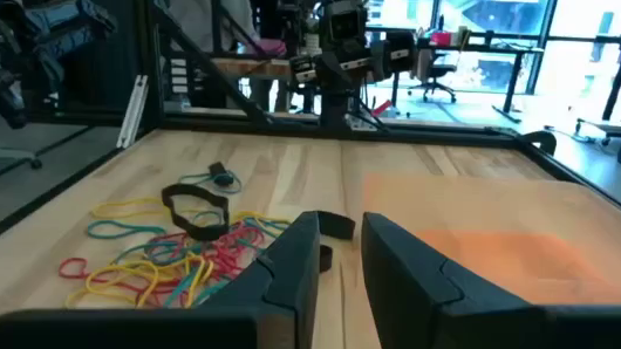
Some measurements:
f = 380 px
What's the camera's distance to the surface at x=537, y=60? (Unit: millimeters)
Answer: The camera is 4065mm from the surface at x=537, y=60.
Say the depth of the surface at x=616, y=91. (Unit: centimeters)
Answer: The camera is 339.4cm from the surface at x=616, y=91.
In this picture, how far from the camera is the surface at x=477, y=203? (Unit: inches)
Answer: Its depth is about 17.5in.
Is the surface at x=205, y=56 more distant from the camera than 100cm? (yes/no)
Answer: No.
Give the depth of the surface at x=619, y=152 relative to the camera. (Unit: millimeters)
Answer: Estimated at 3046mm.
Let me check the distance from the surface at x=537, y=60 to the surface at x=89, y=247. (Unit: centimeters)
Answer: It's about 472.3cm.
